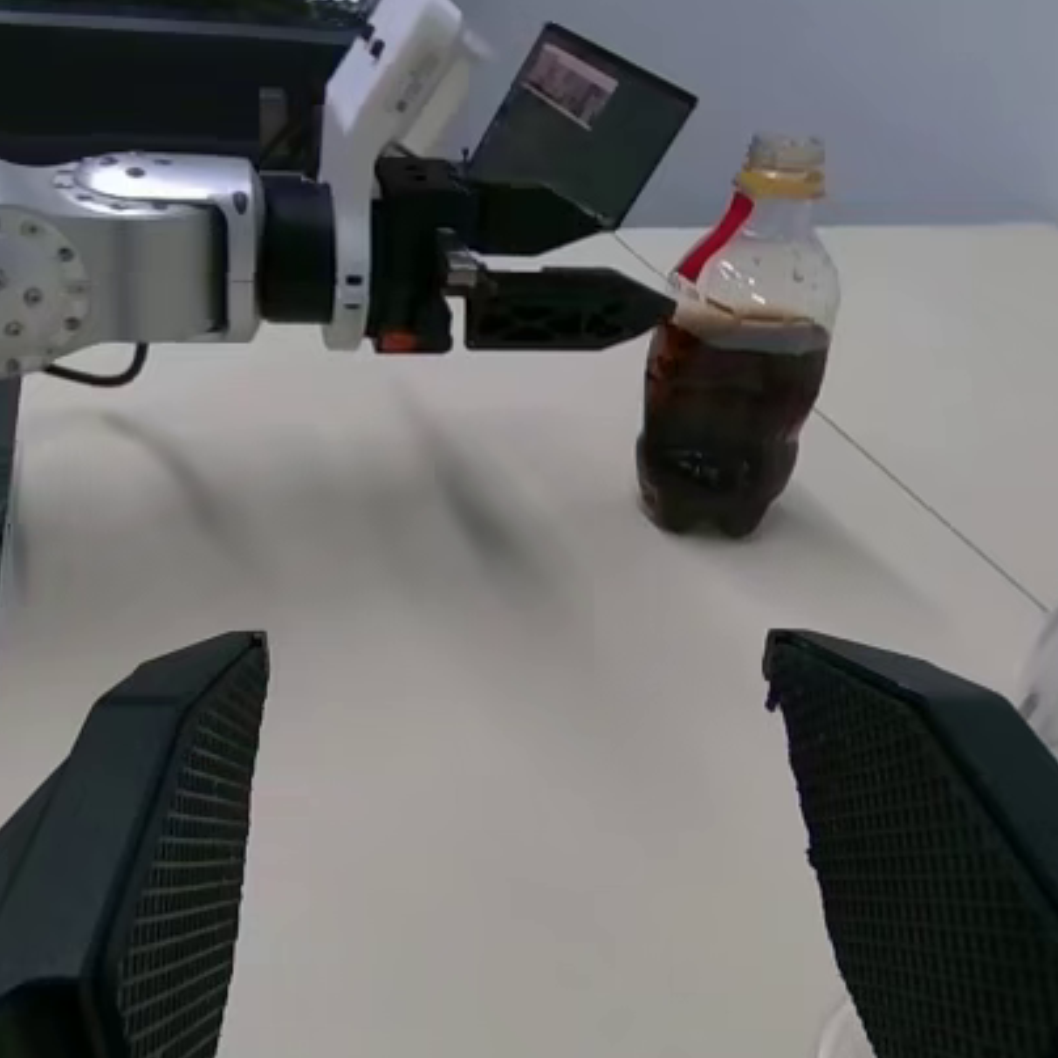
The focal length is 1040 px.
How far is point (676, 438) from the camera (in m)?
0.388
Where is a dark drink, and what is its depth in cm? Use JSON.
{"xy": [731, 381], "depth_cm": 36.8}
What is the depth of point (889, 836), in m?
0.079
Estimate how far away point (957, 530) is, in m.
0.428
